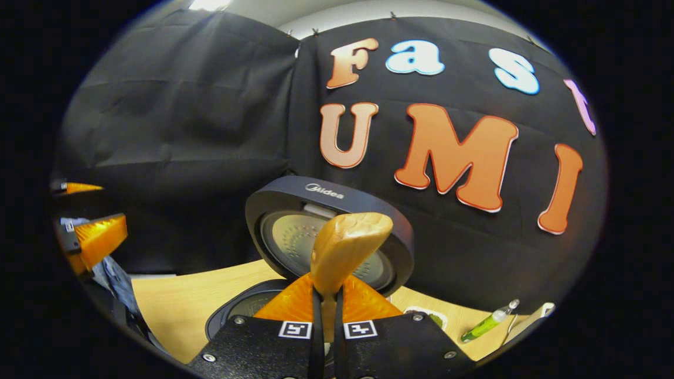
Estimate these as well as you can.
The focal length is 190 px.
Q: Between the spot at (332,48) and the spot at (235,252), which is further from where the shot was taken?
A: Of the spot at (235,252) and the spot at (332,48), the one with the larger depth is the spot at (235,252).
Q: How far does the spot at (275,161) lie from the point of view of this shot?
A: Along the camera's viewing axis, the spot at (275,161) is 90.8 cm out.
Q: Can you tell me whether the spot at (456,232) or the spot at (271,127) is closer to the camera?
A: Of the spot at (456,232) and the spot at (271,127), the lower depth value goes to the spot at (456,232).
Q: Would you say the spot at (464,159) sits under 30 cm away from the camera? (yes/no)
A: no
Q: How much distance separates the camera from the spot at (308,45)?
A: The spot at (308,45) sits 71.5 cm from the camera.
